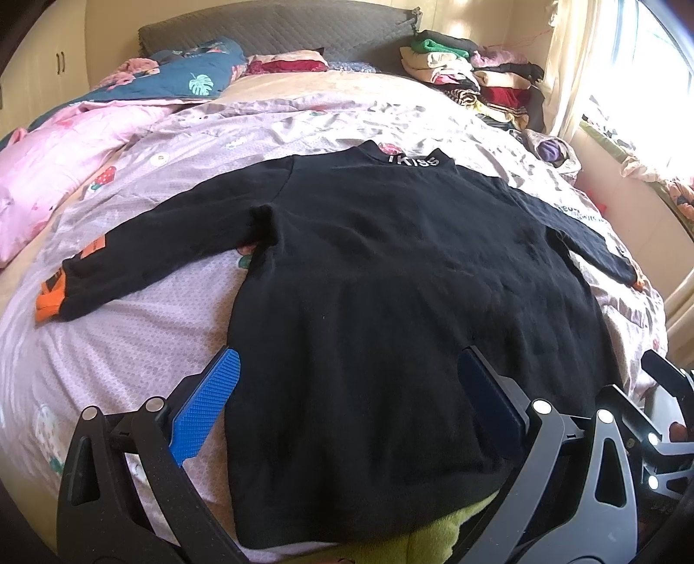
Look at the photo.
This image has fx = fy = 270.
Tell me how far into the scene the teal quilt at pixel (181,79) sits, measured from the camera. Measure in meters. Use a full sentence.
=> Relative to the camera, the teal quilt at pixel (181,79) sits at a depth of 0.596 m.
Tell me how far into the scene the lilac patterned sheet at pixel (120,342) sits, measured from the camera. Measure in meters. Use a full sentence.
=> Relative to the camera, the lilac patterned sheet at pixel (120,342) sits at a depth of 0.161 m.
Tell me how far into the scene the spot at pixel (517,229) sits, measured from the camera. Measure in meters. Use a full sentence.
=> Relative to the camera, the spot at pixel (517,229) sits at a depth of 0.316 m.
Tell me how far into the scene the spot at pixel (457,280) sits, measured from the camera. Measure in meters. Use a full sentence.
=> Relative to the camera, the spot at pixel (457,280) sits at a depth of 0.229 m.
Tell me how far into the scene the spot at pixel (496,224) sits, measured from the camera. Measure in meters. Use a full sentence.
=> Relative to the camera, the spot at pixel (496,224) sits at a depth of 0.317 m.
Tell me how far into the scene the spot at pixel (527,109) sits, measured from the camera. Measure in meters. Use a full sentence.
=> Relative to the camera, the spot at pixel (527,109) sits at a depth of 1.318 m.
